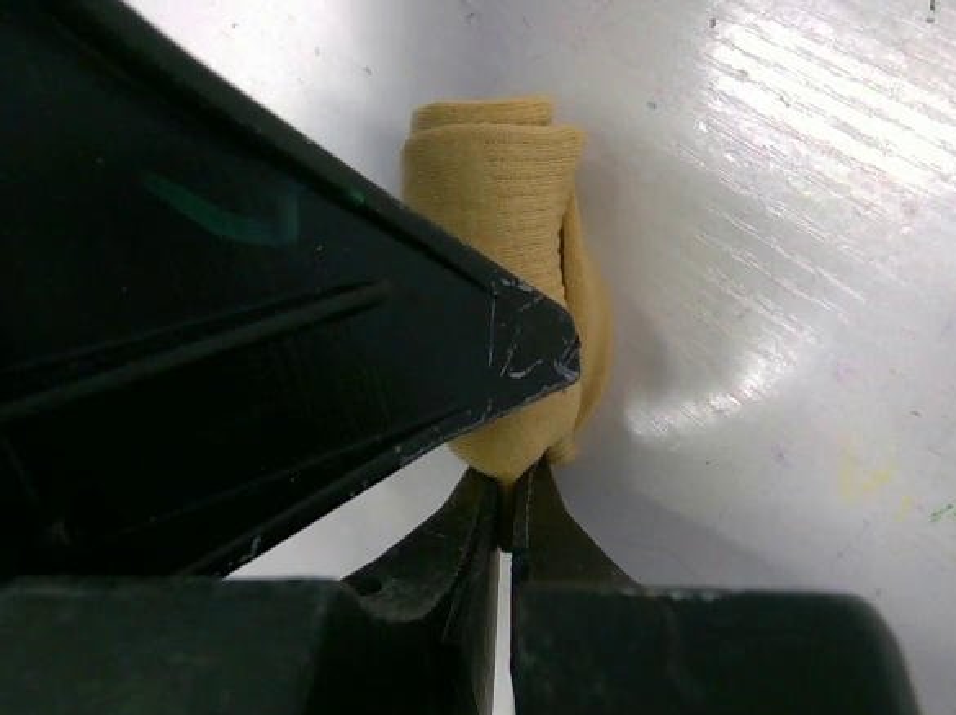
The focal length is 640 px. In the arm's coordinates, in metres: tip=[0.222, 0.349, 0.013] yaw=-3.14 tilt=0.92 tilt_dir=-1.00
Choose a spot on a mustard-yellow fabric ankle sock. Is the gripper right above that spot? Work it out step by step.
Mustard-yellow fabric ankle sock: at (487, 170)
Going straight down, the gripper lands at: (524, 464)
Gap right in the picture ≈ 0.015 m (measured parallel to the ground, though from here the point appears left of the landing spot)
Gap up in the picture ≈ 0.060 m
Picture right, in the arm's axes = (cos(yaw), sin(yaw)) = (cos(-3.14), sin(-3.14)) = (-1.000, -0.002)
Picture up, in the arm's axes = (-sin(yaw), cos(yaw)) = (0.002, -1.000)
Move = gap right × picture right + gap up × picture up = 0.015 × (-1.000, -0.002) + 0.060 × (0.002, -1.000) = (-0.015, -0.060) m
New position = tip + move = (0.222, 0.349) + (-0.015, -0.060) = (0.207, 0.289) m
Distance to move = √((-0.015)² + (-0.060)²) = 0.062 m
Lined up (within 0.02 m)? 0.062 ≥ 0.02, so no
